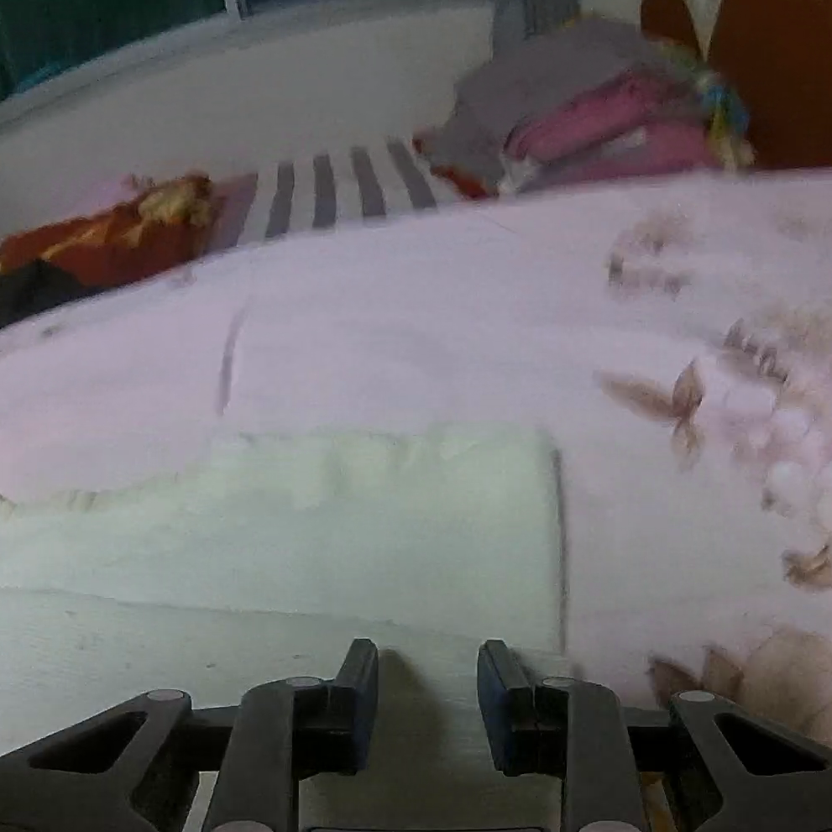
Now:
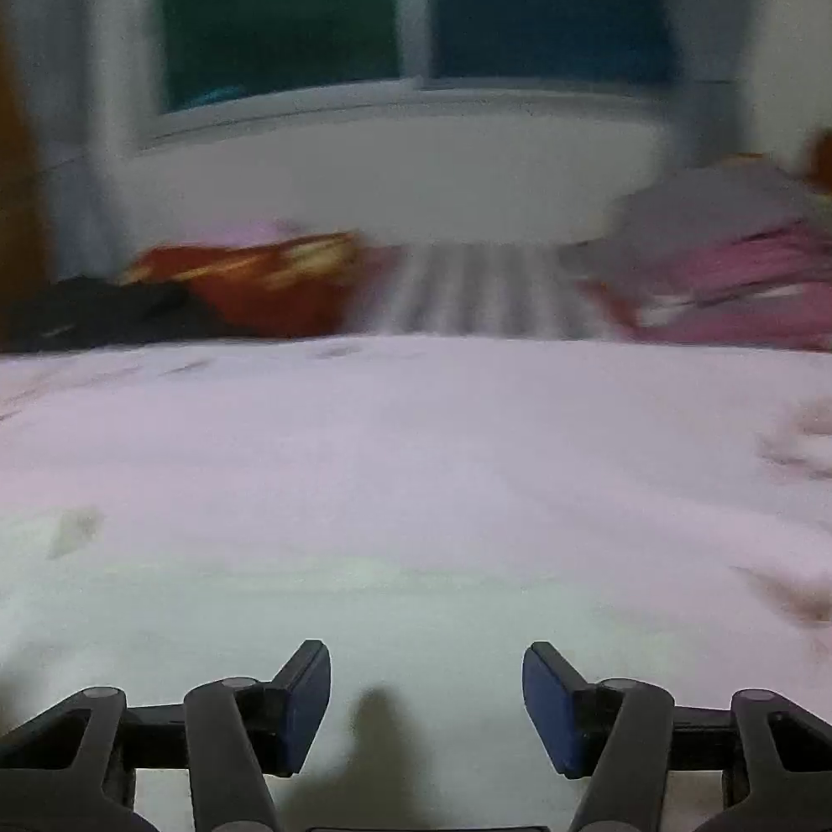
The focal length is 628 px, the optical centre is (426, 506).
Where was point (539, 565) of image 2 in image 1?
[392, 408]
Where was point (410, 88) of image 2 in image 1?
[233, 21]
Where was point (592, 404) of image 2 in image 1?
[429, 262]
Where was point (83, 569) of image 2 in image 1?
out of view
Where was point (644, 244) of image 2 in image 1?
[489, 120]
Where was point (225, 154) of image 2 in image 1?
[62, 128]
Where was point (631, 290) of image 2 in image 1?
[484, 166]
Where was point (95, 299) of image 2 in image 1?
out of view
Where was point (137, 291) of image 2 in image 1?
[4, 280]
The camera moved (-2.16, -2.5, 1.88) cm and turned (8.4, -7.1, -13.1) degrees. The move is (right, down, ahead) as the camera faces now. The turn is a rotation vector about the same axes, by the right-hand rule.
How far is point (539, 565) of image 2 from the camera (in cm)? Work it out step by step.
Same point in image 1: (392, 408)
Lens distortion: small
Corrected for the turn = (392, 408) rotated by (-8.4, 7.1, 13.1) degrees = (482, 504)
Parallax in y = 504 - 565 = -61 px
Pixels from centre = 504 - 506 = -2 px
Depth = (focal length * move down - pixels from centre * move ahead) / parallax = (628 * (-2.5) - (-2) * 1.88) / (-61) = (-1570 - (-3.76)) / (-61) = -1566.24 / (-61) = 25.7 cm
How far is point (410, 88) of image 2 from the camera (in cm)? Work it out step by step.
Same point in image 1: (233, 21)
Lens distortion: too large to triangulate
Estimated depth ~ 149.0 cm
